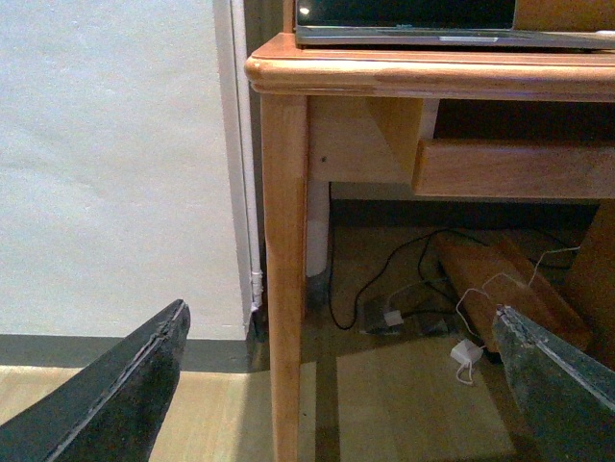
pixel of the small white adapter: (x=466, y=353)
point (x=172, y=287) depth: 79 centimeters
